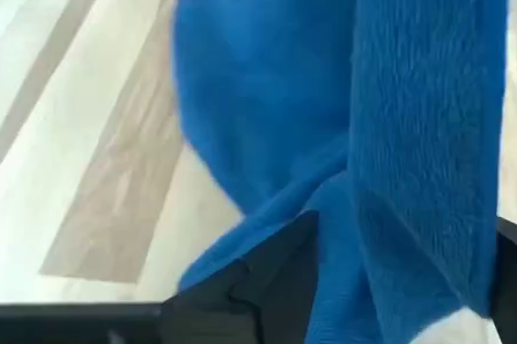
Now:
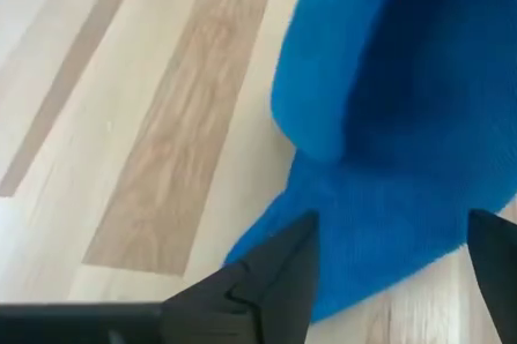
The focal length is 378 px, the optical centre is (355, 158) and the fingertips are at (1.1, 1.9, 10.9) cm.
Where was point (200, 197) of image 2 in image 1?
[157, 206]
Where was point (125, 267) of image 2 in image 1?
[81, 276]
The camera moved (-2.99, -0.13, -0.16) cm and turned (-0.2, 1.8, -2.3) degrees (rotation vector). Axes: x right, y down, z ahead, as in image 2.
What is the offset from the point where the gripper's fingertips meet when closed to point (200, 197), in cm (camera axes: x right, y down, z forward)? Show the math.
Same point in image 1: (157, 206)
Lens distortion: small
Corrected for the turn = (157, 206) rotated by (0.2, -1.8, 2.3) degrees = (140, 197)
Parallax in x = 140 − 200 = -60 px
Pixels from centre = 140 − 355 = -215 px
Depth = (focal length × move right − pixels from centre × move ahead) ÷ parallax = (378 × (-2.99) − (-215) × (-0.16)) ÷ (-60) = (-1130.22 − 34.4) ÷ (-60) = -1164.62 ÷ (-60) = 19.4 cm
Right of the camera = (x − centre x) × depth ÷ focal length = (200 − 355) × 19.4 ÷ 378 = -8.0 cm
Down from the camera = (y − centre y) × depth ÷ focal length = (197 − 158) × 19.4 ÷ 378 = 2.0 cm
Offset = (right, down, depth) − fingertips = (-8.0, 2.0, 19.4) − (1.1, 1.9, 10.9) = (-9.1, 0.1, 8.5) cm
Is that point where the fingertips would close? no
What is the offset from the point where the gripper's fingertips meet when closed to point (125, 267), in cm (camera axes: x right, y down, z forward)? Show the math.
Same point in image 1: (81, 276)
Lens distortion: small
Corrected for the turn = (81, 276) rotated by (0.2, -1.8, 2.3) degrees = (58, 266)
Parallax in x = 58 − 125 = -67 px
Pixels from centre = 58 − 355 = -297 px
Depth = (focal length × move right − pixels from centre × move ahead) ÷ parallax = (378 × (-2.99) − (-297) × (-0.16)) ÷ (-67) = (-1130.22 − 47.52) ÷ (-67) = -1177.74 ÷ (-67) = 17.6 cm
Right of the camera ≈ -10.9 cm
Down from the camera ≈ 5.1 cm
Offset = (right, down, depth) − fingertips = (-10.9, 5.1, 17.6) − (1.1, 1.9, 10.9) = (-12.0, 3.2, 6.7) cm
Is that point where the fingertips would close? no
